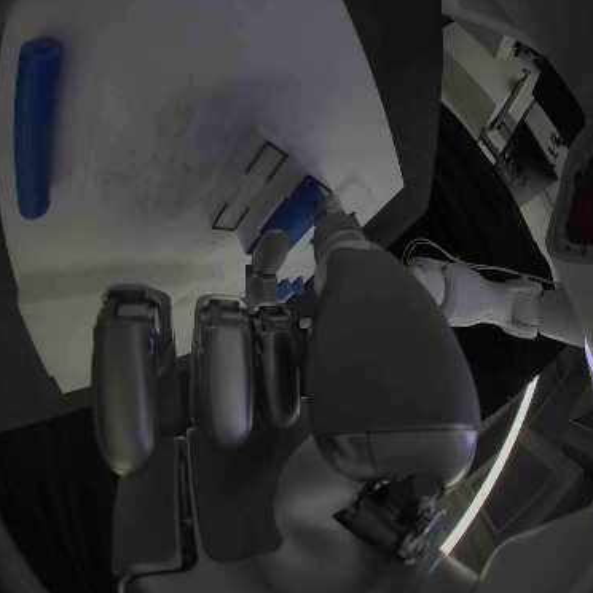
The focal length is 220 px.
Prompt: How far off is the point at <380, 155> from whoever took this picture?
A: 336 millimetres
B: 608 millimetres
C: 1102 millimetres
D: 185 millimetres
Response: D

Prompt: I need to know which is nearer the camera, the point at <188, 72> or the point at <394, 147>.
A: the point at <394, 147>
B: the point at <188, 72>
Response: B

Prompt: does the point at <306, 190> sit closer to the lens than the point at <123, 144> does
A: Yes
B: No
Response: B

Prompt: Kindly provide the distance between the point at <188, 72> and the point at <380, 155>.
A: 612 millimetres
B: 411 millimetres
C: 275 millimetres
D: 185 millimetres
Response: D

